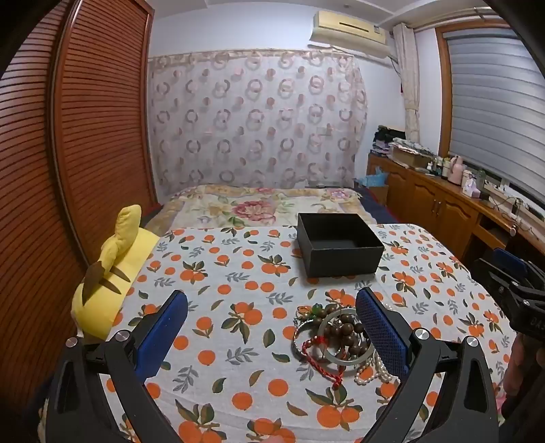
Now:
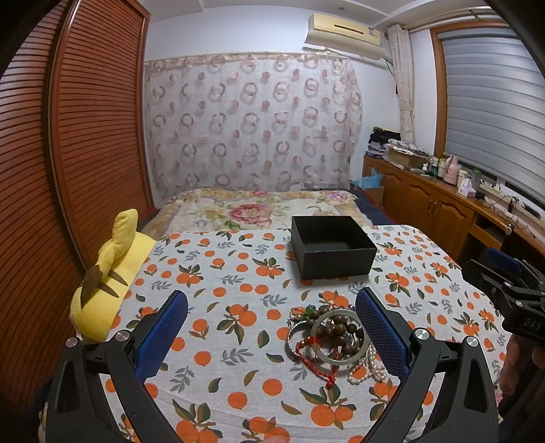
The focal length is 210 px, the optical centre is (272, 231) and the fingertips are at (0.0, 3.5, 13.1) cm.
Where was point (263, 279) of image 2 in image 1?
[269, 276]
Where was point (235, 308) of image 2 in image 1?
[241, 306]
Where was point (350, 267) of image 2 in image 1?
[357, 265]
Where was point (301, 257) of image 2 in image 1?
[307, 255]
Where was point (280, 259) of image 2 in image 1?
[286, 257]
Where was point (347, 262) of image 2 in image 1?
[354, 260]
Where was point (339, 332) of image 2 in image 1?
[346, 331]
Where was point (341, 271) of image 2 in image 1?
[348, 269]
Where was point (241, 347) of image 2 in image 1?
[246, 346]
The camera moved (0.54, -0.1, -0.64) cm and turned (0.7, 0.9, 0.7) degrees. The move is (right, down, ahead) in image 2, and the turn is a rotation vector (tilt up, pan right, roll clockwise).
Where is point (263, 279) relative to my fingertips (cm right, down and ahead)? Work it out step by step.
In image 1: (269, 276)
Lens distortion: small
With the camera's turn undone = (269, 276) rotated by (-0.7, -0.9, -0.7) degrees = (266, 279)
Shift in x = 266 - 263 = 3 px, too small to triangulate
Estimated depth ≈ 33.9 cm
Right of the camera = (x - centre x) * depth / focal length = (263 - 272) * 33.9 / 210 = -1.5 cm
Down from the camera = (y - centre y) * depth / focal length = (279 - 231) * 33.9 / 210 = 7.7 cm
From the fingertips = (right, down, depth) - fingertips = (-1.5, 7.7, 33.9) - (0.0, 3.5, 13.1) = (-1.5, 4.2, 20.8) cm
If I closed now, would that point be between the fingertips? no
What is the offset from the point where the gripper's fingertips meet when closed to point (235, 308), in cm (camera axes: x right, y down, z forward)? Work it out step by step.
In image 1: (241, 306)
Lens distortion: small
With the camera's turn undone = (241, 306) rotated by (-0.7, -0.9, -0.7) degrees = (238, 309)
Shift in x = 238 - 235 = 3 px, too small to triangulate
Estimated depth ≈ 28.2 cm
Right of the camera ≈ -5.2 cm
Down from the camera ≈ 10.9 cm
From the fingertips = (right, down, depth) - fingertips = (-5.2, 10.9, 28.2) - (0.0, 3.5, 13.1) = (-5.2, 7.4, 15.1) cm
If I closed now, would that point be between the fingertips? no
